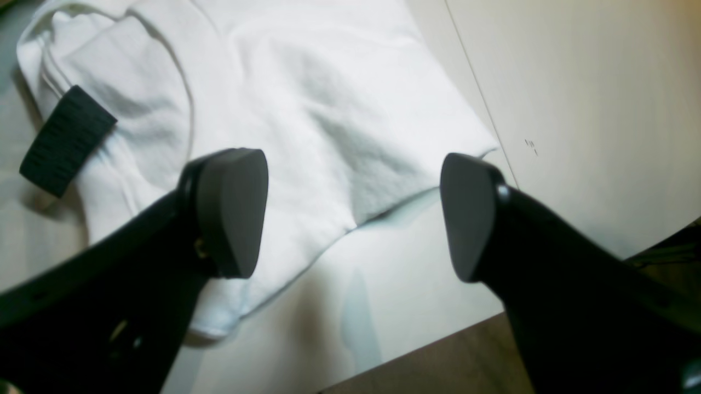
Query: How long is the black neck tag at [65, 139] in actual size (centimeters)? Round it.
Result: 5 cm
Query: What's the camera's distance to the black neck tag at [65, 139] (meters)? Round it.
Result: 0.13 m
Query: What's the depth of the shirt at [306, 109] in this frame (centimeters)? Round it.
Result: 19 cm
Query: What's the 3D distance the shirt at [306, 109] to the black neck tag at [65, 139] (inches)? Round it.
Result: 5 in
